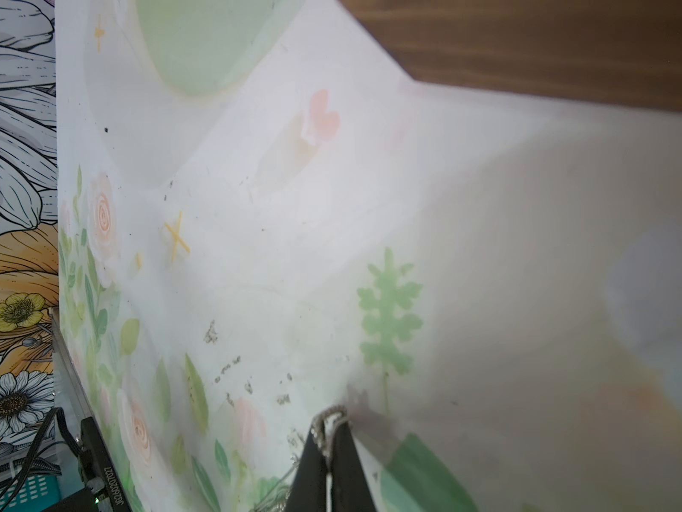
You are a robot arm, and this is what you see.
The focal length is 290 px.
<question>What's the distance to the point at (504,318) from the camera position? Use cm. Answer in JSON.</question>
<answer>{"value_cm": 7.3}</answer>
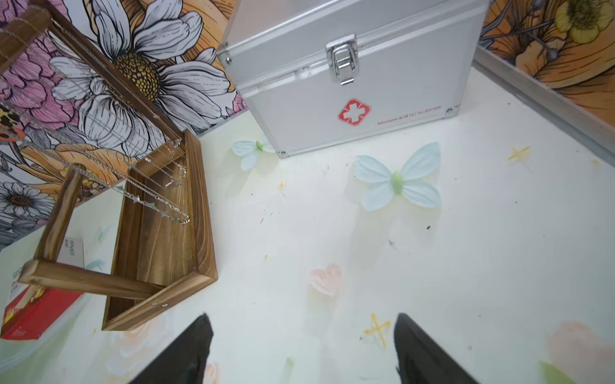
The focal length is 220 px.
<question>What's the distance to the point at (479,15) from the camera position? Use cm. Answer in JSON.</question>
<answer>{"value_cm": 18.8}</answer>
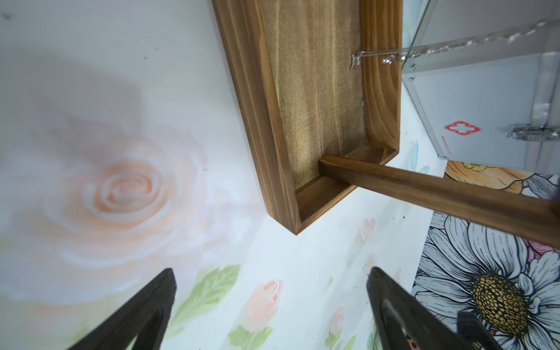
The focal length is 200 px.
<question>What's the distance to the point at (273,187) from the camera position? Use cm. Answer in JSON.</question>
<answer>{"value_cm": 14.0}</answer>
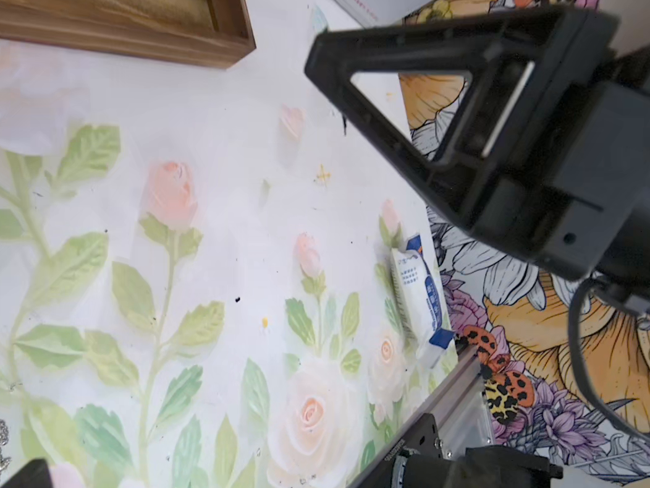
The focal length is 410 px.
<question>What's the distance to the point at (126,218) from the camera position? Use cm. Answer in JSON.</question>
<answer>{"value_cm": 26.0}</answer>
